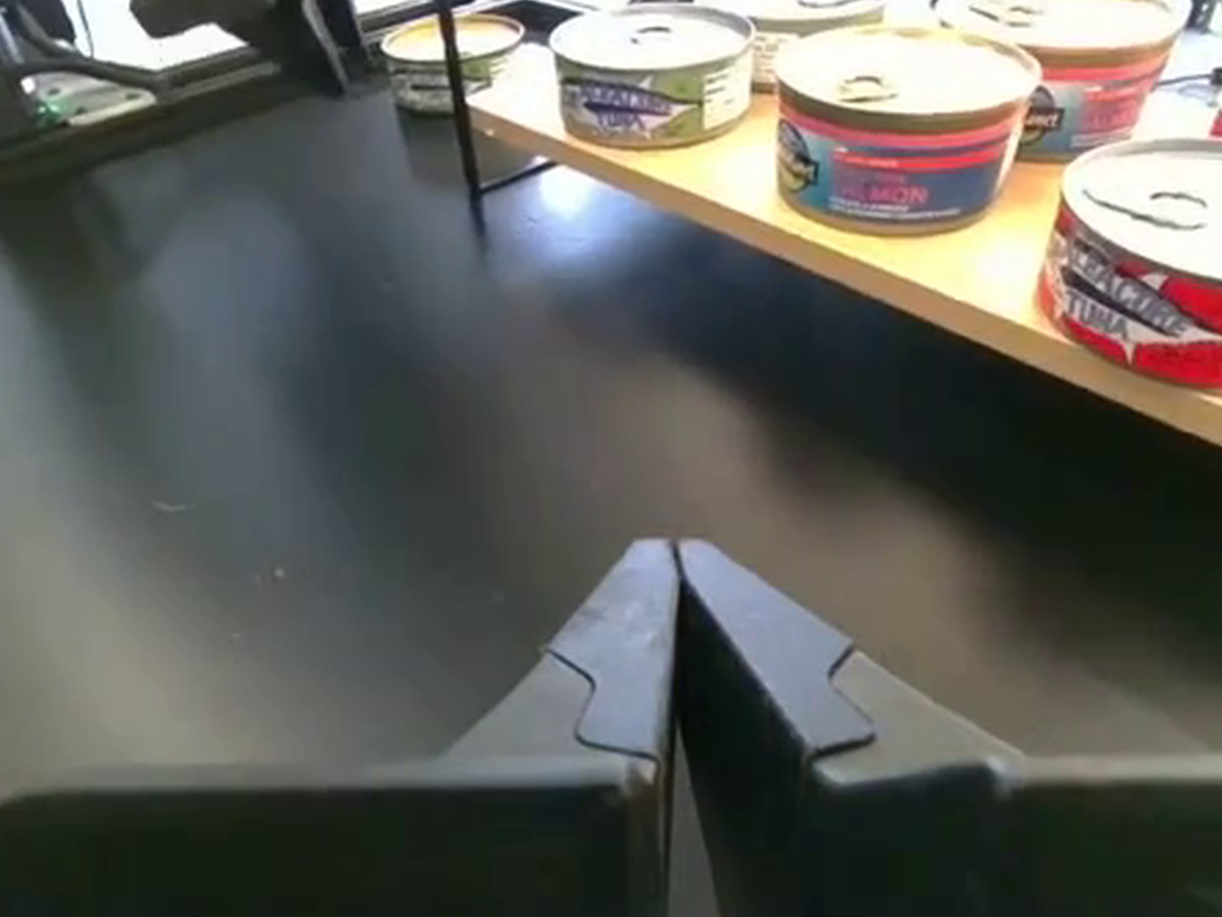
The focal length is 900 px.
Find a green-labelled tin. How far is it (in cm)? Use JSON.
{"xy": [650, 59], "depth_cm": 34.9}
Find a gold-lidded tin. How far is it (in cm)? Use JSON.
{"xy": [895, 136], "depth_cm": 27.3}
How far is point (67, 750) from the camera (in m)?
0.215
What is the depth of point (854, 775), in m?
0.056
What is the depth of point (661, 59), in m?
0.348
